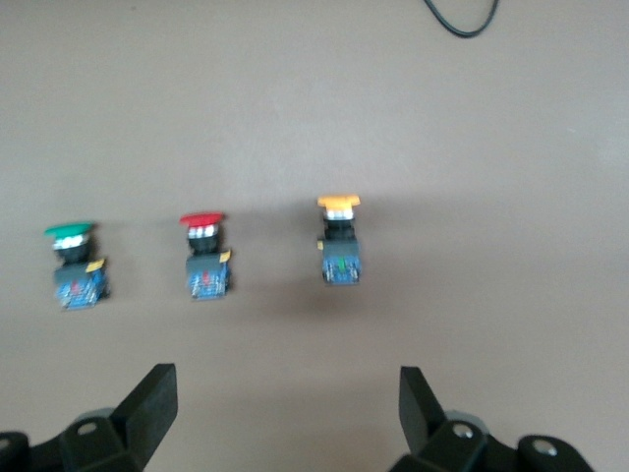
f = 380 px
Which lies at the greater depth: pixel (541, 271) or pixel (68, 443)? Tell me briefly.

pixel (541, 271)

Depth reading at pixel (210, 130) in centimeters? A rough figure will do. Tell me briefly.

Maybe 36 centimetres.

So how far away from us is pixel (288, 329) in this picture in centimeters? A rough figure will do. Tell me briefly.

39 centimetres from the camera.

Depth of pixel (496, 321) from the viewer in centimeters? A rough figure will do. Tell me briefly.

39 centimetres from the camera.

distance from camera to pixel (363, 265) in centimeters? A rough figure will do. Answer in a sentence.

Its depth is about 38 centimetres.

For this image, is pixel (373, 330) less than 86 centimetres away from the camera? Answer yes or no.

yes

